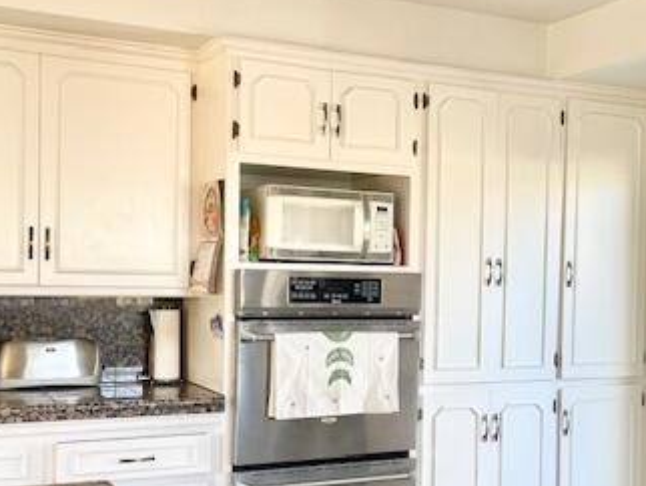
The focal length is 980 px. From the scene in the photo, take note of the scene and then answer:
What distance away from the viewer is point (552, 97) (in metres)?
4.10

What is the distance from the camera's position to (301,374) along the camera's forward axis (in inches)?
140

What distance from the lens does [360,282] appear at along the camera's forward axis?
3.69 meters

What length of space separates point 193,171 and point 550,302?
1559mm

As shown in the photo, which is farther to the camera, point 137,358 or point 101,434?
point 137,358

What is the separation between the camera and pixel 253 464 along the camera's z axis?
139 inches

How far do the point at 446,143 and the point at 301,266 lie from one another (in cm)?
80

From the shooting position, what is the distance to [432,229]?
3853 millimetres

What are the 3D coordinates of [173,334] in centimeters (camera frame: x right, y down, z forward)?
(-59, 36, 395)

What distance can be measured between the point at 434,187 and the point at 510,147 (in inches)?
16.0

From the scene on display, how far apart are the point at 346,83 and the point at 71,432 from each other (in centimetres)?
159

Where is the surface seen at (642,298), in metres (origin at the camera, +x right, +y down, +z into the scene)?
(1.43, 0.25, 4.25)

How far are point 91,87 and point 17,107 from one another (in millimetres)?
266

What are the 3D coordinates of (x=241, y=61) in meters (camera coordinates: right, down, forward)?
(-0.28, -0.65, 3.59)

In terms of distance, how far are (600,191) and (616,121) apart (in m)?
0.33

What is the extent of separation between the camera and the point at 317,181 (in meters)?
4.08

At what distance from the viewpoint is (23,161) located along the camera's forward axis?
3604 millimetres

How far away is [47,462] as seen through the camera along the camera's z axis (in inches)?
129

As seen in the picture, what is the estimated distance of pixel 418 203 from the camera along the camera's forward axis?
12.6 ft
